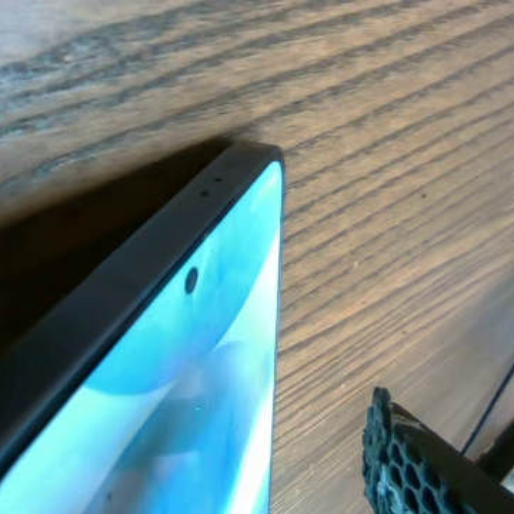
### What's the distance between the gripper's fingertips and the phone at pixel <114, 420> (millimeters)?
Something like 42 mm.

